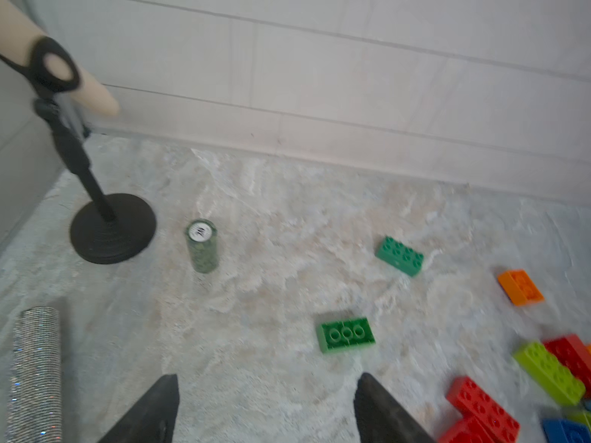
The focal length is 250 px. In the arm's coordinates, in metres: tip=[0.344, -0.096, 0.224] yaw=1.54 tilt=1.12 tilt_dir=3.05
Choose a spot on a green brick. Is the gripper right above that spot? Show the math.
Green brick: at (550, 374)
Spot straight below the gripper: (240, 420)
Error right in the picture ≈ 0.377 m
Error up in the picture ≈ 0.046 m
Picture right, in the arm's axes = (cos(yaw), sin(yaw)) = (cos(1.54), sin(1.54)) = (0.031, 1.000)
Picture up, in the arm's axes = (-sin(yaw), cos(yaw)) = (-1.000, 0.031)
Move = error right × picture right + error up × picture up = 0.377 × (0.031, 1.000) + 0.046 × (-1.000, 0.031) = (-0.034, 0.378) m
Target = tip + move = (0.344, -0.096) + (-0.034, 0.378) = (0.310, 0.282) m
Distance to move = √((-0.034)² + 0.378²) = 0.380 m
Lined up (within 0.02 m)? 0.380 ≥ 0.02, so no
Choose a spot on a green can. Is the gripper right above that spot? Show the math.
Green can: at (202, 229)
Spot straight below the gripper: (240, 420)
Error right in the picture ≈ -0.062 m
Error up in the picture ≈ 0.178 m
Picture right, in the arm's axes = (cos(yaw), sin(yaw)) = (cos(1.54), sin(1.54)) = (0.031, 1.000)
Picture up, in the arm's axes = (-sin(yaw), cos(yaw)) = (-1.000, 0.031)
Move = error right × picture right + error up × picture up = -0.062 × (0.031, 1.000) + 0.178 × (-1.000, 0.031) = (-0.180, -0.056) m
Target = tip + move = (0.344, -0.096) + (-0.180, -0.056) = (0.164, -0.152) m
Distance to move = √((-0.180)² + (-0.056)²) = 0.189 m
Lined up (within 0.02 m)? 0.189 ≥ 0.02, so no
